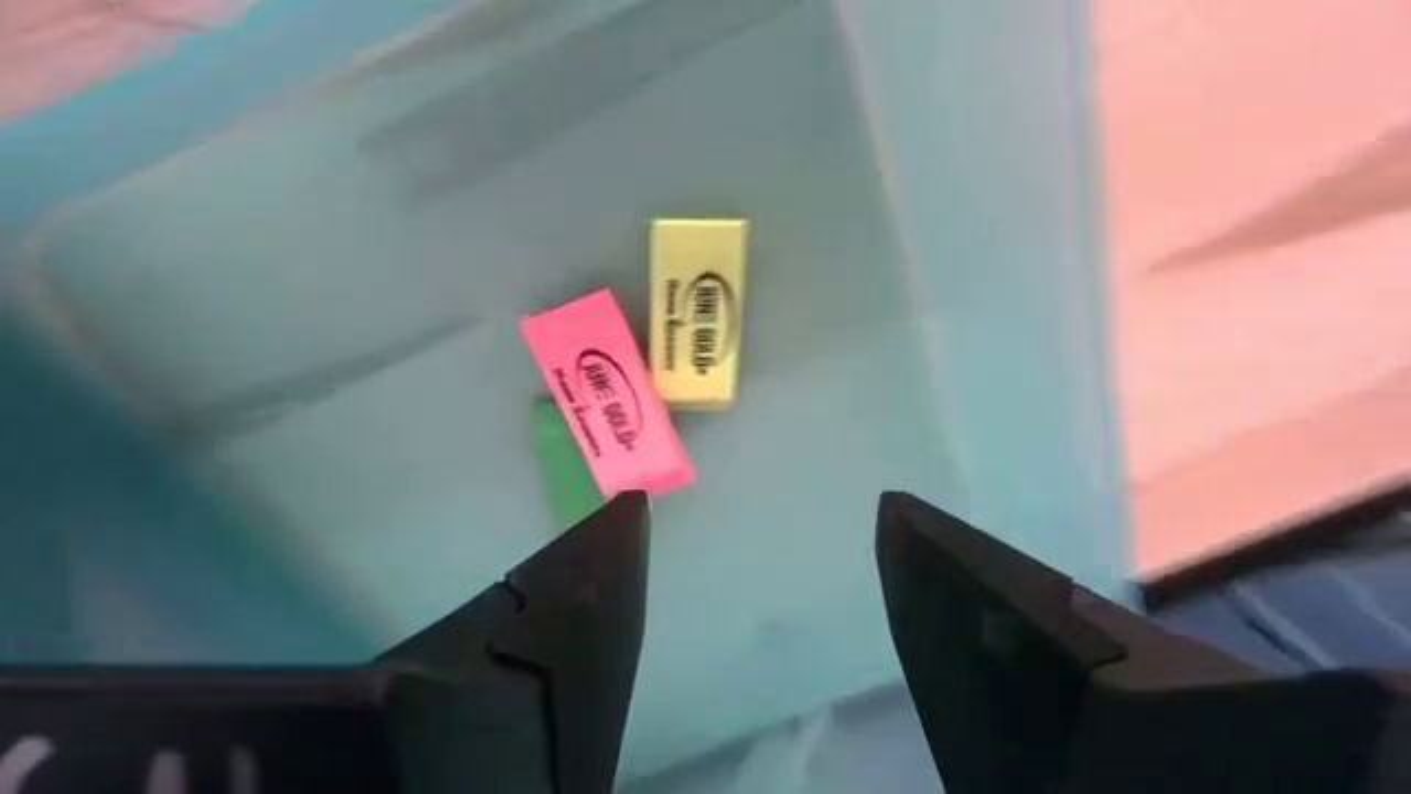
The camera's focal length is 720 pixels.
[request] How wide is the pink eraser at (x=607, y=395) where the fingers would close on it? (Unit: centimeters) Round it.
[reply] Approx. 2 cm.
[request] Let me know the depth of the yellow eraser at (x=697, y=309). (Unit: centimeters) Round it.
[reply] Approx. 16 cm.
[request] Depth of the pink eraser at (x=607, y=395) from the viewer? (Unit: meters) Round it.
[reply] Approx. 0.17 m.
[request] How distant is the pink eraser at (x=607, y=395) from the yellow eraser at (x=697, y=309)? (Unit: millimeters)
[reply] Approx. 29 mm.
